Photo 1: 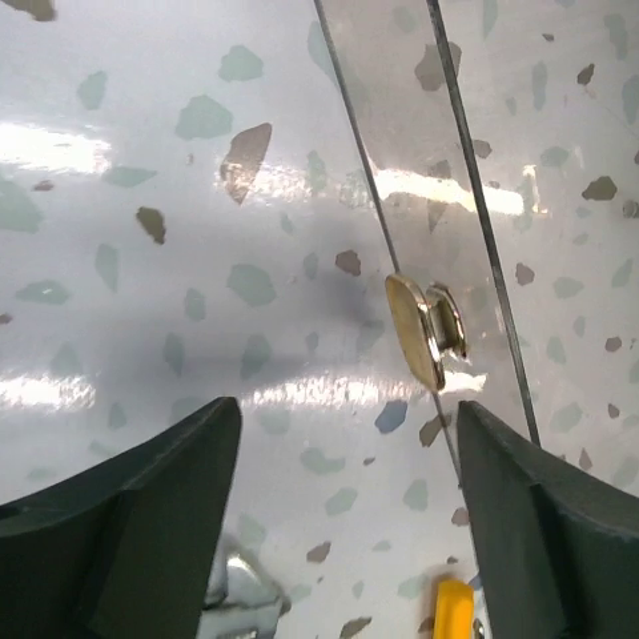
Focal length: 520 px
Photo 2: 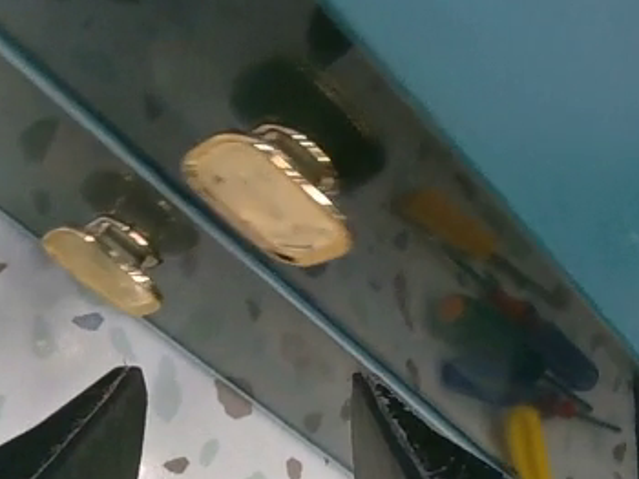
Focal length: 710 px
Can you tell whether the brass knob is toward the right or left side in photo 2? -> left
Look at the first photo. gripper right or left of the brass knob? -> left
